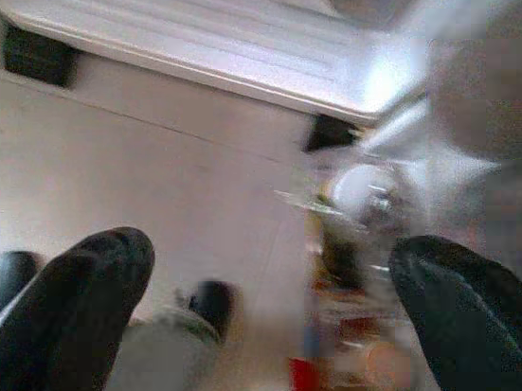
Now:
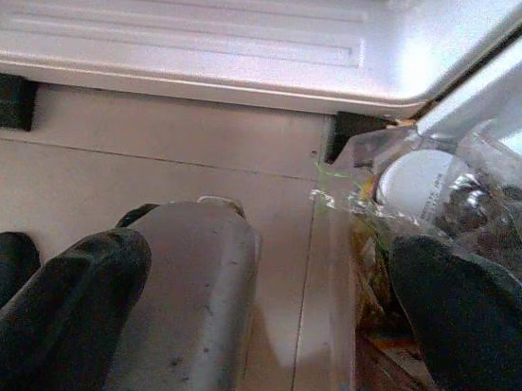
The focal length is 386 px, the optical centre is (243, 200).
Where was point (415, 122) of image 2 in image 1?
[374, 129]
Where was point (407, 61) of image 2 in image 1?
[373, 81]
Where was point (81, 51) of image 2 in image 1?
[121, 34]
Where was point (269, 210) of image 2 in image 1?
[252, 182]
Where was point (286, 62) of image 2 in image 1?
[281, 68]
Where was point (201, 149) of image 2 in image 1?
[205, 124]
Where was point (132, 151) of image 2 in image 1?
[149, 118]
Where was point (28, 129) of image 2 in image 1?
[68, 87]
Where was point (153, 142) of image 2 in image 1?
[167, 113]
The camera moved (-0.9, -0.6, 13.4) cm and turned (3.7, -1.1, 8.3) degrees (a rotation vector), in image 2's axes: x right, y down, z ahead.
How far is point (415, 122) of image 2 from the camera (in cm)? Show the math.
Same point in image 1: (374, 129)
Lens distortion: small
With the camera's turn undone = (374, 129) rotated by (-3.7, 1.1, -8.3) degrees = (371, 136)
Disparity in x = 371 - 415 = -44 px
Pixels from centre = 371 - 243 = 128 px
Depth = (focal length × move right - pixels from centre × move ahead) / disparity = (386 × (-0.9) - 128 × 13.4) / (-44) = (-347.4 - 1715.2) / (-44) = -2062.6 / (-44) = 46.9 cm
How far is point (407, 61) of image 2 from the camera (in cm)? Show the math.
Same point in image 1: (373, 81)
Lens distortion: small
With the camera's turn undone = (373, 81) rotated by (-3.7, 1.1, -8.3) degrees = (362, 89)
Disparity in x = 362 - 407 = -45 px
Pixels from centre = 362 - 243 = 119 px
Depth = (focal length × move right - pixels from centre × move ahead) / disparity = (386 × (-0.9) - 119 × 13.4) / (-45) = (-347.4 - 1594.6) / (-45) = -1942 / (-45) = 43.2 cm
